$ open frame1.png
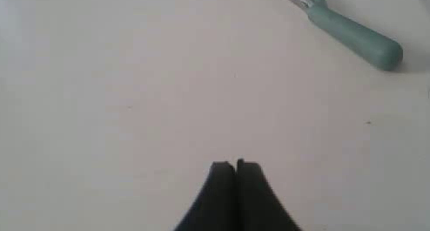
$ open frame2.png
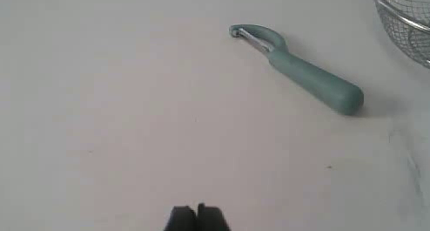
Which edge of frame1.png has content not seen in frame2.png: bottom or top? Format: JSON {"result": "bottom"}
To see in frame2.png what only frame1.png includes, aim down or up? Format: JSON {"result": "down"}
